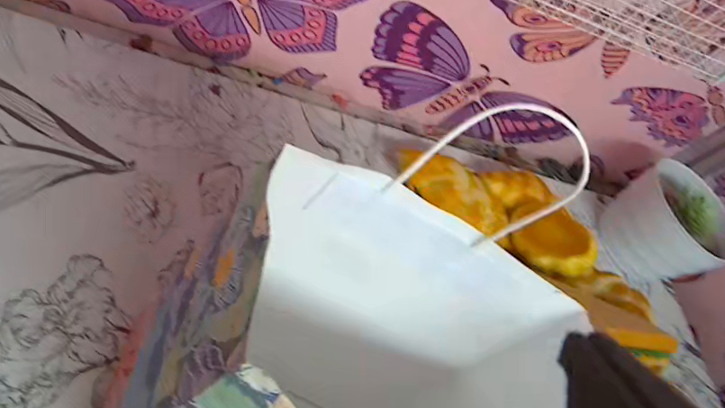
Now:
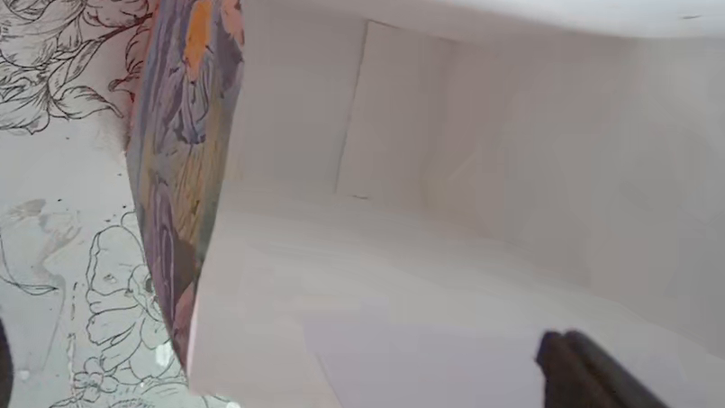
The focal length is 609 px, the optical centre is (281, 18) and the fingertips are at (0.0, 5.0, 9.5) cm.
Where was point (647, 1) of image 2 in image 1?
[451, 317]
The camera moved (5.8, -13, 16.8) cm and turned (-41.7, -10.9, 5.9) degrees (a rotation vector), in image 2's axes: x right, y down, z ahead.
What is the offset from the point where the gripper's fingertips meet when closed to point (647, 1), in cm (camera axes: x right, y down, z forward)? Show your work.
Same point in image 1: (451, 317)
Lens distortion: small, but non-square pixels can throw off triangulation
Depth by eye: about 22.4 cm
Right of the camera = (x - centre x) * depth / focal length = (647 - 281) * 22.4 / 609 = 13.5 cm
Down from the camera = (y - centre y) * depth / focal length = (1 - 18) * 22.4 / 609 = -0.6 cm
From the fingertips = (right, down, depth) - fingertips = (13.5, -0.6, 22.4) - (0.0, 5.0, 9.5) = (13.5, -5.6, 12.9) cm
Between the fingers? no
